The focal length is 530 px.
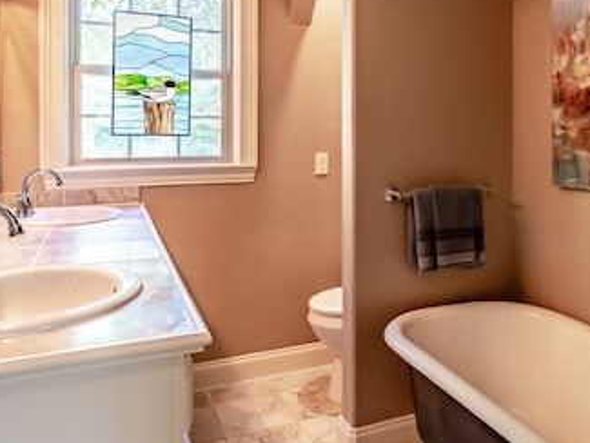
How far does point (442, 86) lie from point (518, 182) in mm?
583

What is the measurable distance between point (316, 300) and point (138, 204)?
0.98 metres

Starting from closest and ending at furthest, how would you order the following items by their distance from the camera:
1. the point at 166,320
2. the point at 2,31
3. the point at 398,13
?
the point at 166,320
the point at 398,13
the point at 2,31

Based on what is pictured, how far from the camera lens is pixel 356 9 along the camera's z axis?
1990mm

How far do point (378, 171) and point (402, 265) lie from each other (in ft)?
1.36

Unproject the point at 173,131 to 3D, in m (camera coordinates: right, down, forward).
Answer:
(-0.60, -0.47, 2.78)

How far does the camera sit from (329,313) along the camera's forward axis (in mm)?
2468

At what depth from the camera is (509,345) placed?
216 centimetres

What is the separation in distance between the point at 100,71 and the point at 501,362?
2.27 meters

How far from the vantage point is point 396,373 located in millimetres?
2269

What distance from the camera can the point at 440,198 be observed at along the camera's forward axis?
2154mm

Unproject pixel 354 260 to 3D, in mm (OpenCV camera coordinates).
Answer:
(250, 151, 2154)

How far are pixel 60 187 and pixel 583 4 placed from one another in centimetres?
242

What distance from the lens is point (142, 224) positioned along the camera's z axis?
2222 millimetres

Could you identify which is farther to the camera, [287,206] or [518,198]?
[287,206]

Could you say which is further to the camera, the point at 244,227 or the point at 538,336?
the point at 244,227

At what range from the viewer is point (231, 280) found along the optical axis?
2.92m

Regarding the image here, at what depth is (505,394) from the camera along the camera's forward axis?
2.11 m

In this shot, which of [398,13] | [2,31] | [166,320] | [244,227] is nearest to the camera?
[166,320]

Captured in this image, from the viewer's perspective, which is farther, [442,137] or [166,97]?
[166,97]

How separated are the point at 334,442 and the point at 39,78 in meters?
2.06

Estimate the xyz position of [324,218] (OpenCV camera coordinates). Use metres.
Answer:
(0.18, -0.02, 3.02)

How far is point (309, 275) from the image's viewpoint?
3.04 meters
